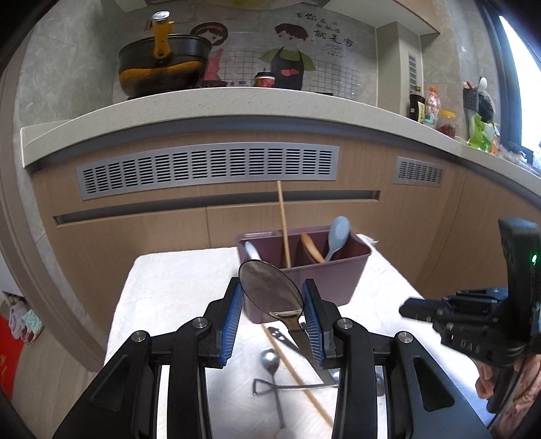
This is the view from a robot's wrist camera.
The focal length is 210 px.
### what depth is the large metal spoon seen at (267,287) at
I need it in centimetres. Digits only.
12.1

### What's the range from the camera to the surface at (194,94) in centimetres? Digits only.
28.3

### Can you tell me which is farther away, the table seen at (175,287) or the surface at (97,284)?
surface at (97,284)

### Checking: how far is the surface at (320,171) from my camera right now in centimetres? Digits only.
43.0

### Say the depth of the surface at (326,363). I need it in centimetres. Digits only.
6.5

